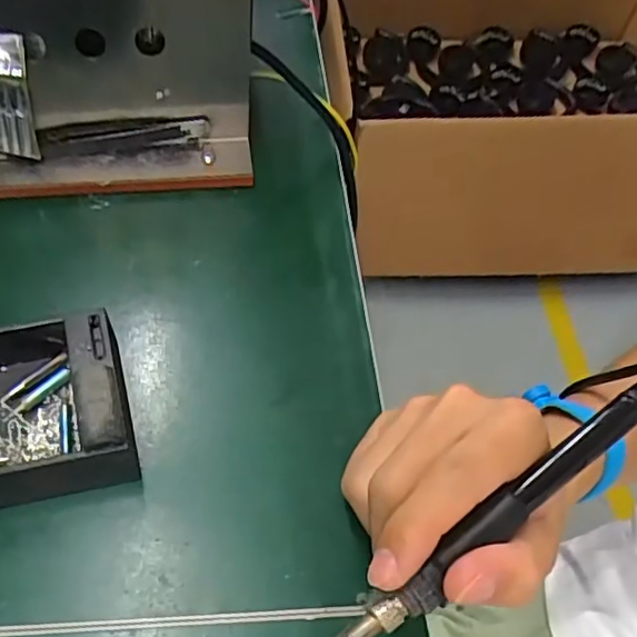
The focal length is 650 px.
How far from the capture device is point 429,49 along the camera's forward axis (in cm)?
164.6

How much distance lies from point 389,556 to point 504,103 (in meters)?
1.457

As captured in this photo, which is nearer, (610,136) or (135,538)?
(135,538)

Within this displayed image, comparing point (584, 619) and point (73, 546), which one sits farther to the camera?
point (584, 619)

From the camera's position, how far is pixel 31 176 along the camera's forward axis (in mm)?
378

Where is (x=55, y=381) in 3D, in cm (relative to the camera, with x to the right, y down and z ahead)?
(-12.5, 3.0, 29.4)

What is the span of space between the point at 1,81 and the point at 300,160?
0.555 ft

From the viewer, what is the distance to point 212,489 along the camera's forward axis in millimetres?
286

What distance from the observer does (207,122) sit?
0.391 m

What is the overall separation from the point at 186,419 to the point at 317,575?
0.315 ft

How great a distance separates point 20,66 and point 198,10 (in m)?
0.093

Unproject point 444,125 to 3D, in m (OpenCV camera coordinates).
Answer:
(0.195, -0.301, 1.152)

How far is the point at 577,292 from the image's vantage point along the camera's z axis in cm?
134.6

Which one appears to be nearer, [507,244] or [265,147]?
[265,147]

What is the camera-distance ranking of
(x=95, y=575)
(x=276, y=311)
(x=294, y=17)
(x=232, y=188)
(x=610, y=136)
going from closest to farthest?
(x=95, y=575) → (x=276, y=311) → (x=232, y=188) → (x=294, y=17) → (x=610, y=136)

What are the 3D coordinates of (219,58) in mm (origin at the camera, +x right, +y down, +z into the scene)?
(-56, -137, 378)

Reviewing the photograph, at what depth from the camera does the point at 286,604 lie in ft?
0.843

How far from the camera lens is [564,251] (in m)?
1.314

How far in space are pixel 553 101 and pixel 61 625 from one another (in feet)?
5.061

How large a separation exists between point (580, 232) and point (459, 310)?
24.8cm

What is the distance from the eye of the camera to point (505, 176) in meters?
1.218

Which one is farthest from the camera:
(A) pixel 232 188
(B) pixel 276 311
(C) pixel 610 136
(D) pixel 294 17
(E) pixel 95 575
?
(C) pixel 610 136

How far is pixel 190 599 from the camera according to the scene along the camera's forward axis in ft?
0.830
